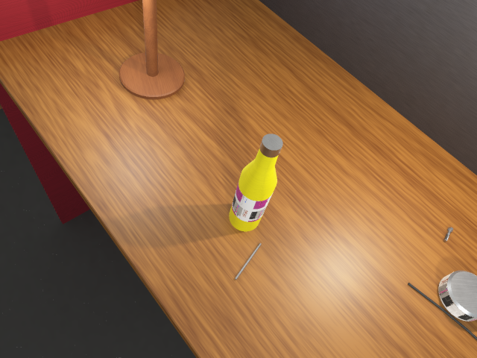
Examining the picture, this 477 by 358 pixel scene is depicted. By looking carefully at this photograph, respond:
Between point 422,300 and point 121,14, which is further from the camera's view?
point 121,14

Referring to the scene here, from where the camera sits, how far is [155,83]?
0.852 m

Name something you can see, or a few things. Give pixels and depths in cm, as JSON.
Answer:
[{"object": "bottle", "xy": [256, 186], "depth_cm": 57.8}]

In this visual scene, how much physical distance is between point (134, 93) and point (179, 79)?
110mm

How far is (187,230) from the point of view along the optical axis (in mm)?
682

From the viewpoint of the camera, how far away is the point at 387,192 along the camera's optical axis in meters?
0.805

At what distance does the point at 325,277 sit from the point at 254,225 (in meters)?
0.158

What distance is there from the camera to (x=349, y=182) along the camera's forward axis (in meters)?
0.804

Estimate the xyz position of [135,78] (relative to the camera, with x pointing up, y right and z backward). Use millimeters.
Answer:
(229, -235, -851)

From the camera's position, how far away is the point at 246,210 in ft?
2.087

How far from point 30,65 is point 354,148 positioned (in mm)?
760

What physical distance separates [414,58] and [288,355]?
0.693 metres

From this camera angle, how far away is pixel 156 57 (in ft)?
2.711

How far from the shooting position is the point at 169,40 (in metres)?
0.964

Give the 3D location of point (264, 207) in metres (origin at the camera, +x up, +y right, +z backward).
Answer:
(-0.049, 0.044, -0.639)

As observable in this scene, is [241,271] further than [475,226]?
No

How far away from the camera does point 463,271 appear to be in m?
0.688

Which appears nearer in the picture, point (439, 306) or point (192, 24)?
point (439, 306)
